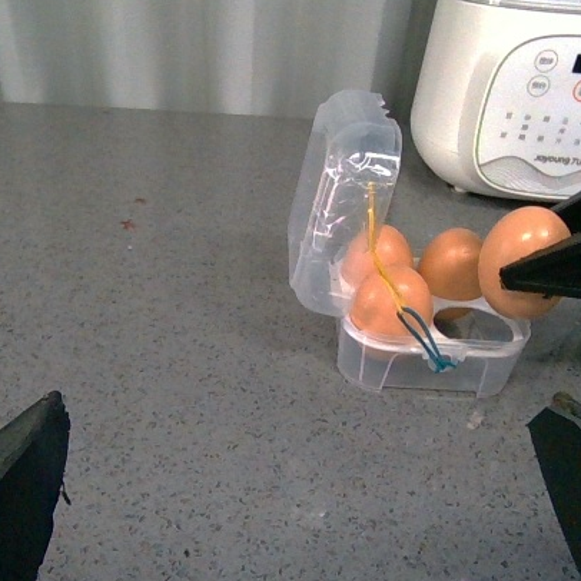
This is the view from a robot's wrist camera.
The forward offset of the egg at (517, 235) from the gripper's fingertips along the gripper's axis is 16.4cm.
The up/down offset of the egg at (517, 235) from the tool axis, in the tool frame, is 3.9cm down.
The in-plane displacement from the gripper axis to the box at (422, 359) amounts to 8.1cm to the right and 10.8cm down.
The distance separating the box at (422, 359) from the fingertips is 21.0cm.
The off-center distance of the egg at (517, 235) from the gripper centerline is 11.6cm to the right.
